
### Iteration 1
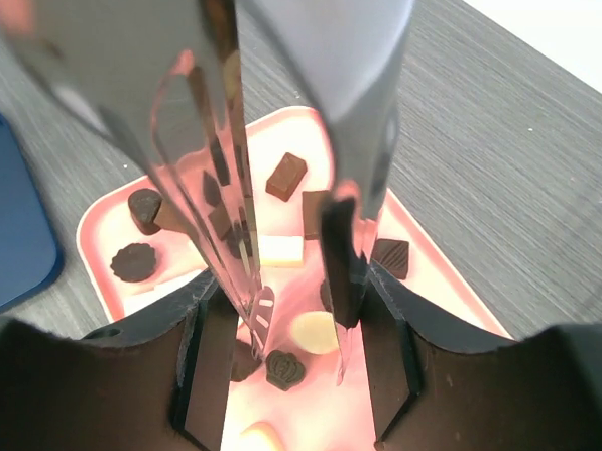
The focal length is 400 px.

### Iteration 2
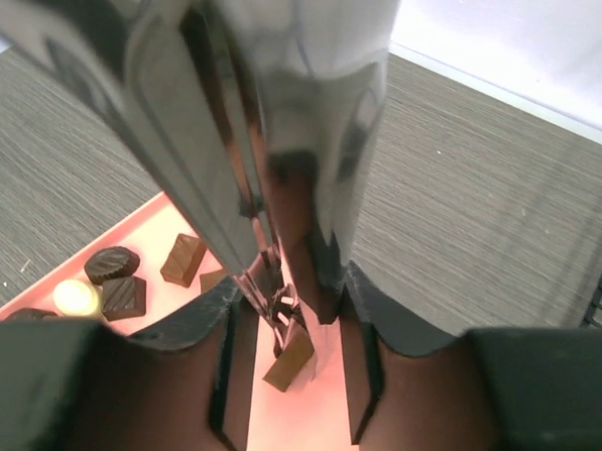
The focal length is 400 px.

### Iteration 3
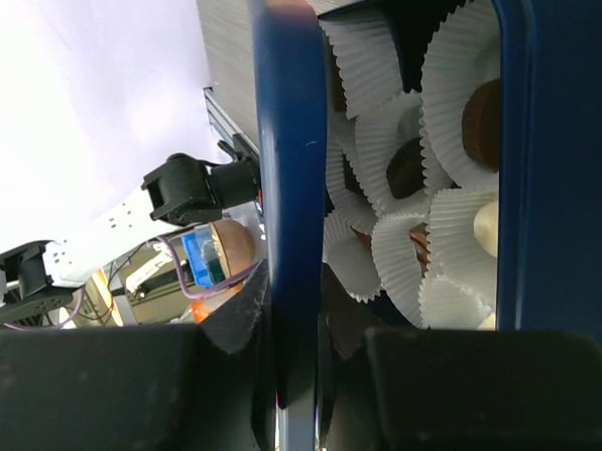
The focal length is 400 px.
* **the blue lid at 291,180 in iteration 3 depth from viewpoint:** 2.9in
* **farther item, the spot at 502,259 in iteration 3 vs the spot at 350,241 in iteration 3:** the spot at 350,241 in iteration 3
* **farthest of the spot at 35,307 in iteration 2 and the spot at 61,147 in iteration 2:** the spot at 61,147 in iteration 2
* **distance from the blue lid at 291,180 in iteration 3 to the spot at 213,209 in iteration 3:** 18.6in
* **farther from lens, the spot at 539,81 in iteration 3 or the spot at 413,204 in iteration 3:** the spot at 413,204 in iteration 3
